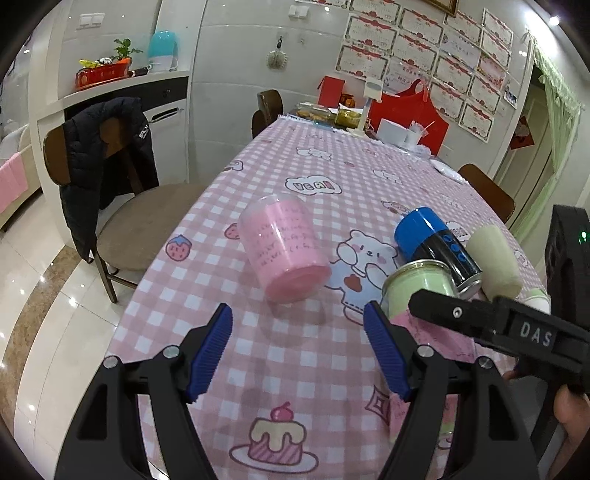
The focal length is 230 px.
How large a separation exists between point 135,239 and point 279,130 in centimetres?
53.9

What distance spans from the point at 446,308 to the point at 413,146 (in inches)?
34.89

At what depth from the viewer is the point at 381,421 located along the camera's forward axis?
0.399 feet

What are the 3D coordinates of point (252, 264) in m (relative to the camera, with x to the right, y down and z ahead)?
(-0.033, 0.014, 0.170)

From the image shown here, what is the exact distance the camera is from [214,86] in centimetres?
104.3

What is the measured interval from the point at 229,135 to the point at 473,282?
1427mm

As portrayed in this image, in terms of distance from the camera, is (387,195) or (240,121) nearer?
(387,195)

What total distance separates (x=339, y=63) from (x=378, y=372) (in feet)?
4.382

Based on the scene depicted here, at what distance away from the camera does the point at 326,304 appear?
193 millimetres

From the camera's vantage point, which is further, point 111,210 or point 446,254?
point 111,210

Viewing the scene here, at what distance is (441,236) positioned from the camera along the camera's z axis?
209 millimetres

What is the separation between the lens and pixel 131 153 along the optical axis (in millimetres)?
638

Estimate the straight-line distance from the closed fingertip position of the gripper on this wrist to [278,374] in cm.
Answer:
5.6

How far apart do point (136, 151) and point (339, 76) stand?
41.56 inches

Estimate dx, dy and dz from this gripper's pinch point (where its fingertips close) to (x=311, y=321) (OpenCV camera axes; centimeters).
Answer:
(1.2, 2.6, 4.7)

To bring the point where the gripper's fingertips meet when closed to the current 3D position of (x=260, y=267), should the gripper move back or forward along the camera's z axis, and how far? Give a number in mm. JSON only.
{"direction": "forward", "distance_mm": 30}

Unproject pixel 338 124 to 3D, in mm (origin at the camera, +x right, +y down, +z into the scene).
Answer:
(166, -484, 804)

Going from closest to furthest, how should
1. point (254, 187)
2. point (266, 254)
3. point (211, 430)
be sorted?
point (211, 430)
point (266, 254)
point (254, 187)

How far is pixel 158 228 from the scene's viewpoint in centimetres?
63.6

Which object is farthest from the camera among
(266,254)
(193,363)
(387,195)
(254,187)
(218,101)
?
(218,101)

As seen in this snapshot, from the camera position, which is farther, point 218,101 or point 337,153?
point 218,101

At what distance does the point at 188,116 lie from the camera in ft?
3.776

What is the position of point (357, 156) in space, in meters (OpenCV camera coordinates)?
(0.152, -0.225, 0.525)

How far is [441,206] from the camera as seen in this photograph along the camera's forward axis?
1.445 ft

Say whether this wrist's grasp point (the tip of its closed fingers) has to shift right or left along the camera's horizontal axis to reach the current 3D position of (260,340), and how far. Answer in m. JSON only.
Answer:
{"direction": "left", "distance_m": 0.026}

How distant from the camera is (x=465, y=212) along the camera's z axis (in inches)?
18.53

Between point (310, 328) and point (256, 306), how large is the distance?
4.7 cm
